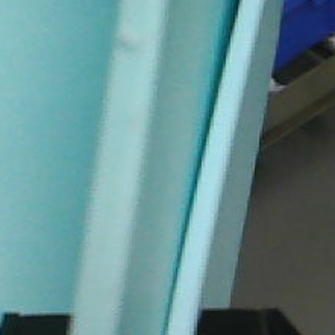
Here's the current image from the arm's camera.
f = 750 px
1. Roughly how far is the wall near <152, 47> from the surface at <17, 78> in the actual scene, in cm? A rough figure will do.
13
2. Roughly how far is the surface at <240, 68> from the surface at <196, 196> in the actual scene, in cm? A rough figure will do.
2
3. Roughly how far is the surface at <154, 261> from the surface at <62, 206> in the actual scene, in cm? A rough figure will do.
12
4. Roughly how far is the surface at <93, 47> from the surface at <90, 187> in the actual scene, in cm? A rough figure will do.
4
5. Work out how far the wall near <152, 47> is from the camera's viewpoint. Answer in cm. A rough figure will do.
9
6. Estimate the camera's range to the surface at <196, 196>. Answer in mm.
117
